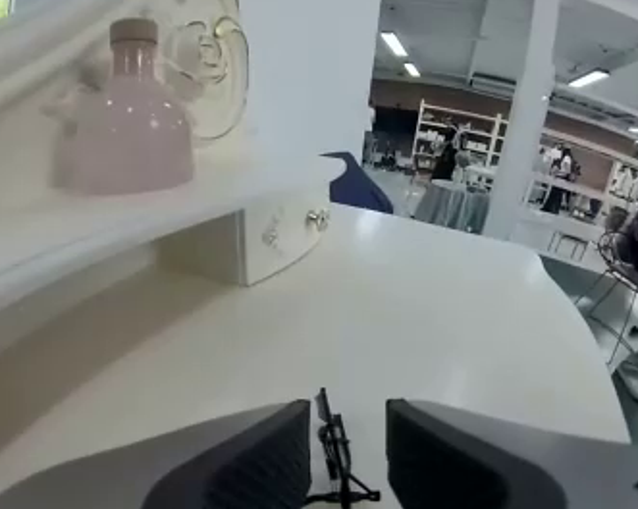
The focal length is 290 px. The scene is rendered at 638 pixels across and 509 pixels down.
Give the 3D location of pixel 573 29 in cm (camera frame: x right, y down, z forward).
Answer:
(254.9, -236.5, 191.3)

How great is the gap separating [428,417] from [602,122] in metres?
5.485

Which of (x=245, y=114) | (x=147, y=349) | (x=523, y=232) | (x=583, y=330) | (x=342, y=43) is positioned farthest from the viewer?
(x=523, y=232)

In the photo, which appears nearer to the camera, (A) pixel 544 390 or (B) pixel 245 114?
(A) pixel 544 390

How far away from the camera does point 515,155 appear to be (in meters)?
2.116

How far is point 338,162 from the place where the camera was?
33.2 cm

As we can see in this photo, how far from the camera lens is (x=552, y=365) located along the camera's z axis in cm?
17.2

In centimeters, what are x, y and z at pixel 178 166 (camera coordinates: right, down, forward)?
(-9.2, -5.7, 17.8)

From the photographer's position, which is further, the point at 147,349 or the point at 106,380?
the point at 147,349

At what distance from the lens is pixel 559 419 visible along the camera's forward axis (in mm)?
130

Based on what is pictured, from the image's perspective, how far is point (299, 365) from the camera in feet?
0.560

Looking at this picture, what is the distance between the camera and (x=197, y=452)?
0.207ft

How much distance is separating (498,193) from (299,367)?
274.6 centimetres

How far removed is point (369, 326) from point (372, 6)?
951 millimetres

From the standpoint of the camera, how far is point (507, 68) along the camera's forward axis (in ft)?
10.514

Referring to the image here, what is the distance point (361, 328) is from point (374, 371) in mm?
41

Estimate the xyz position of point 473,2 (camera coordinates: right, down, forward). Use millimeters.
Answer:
(1575, -2711, 2291)

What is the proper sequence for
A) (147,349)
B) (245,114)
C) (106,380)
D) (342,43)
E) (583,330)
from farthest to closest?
(342,43) → (245,114) → (583,330) → (147,349) → (106,380)

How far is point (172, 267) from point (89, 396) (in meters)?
0.146

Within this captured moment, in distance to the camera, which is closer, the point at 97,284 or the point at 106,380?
the point at 106,380

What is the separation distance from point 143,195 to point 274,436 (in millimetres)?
151

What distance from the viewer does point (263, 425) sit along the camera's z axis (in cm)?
8.0

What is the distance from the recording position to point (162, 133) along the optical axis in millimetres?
166
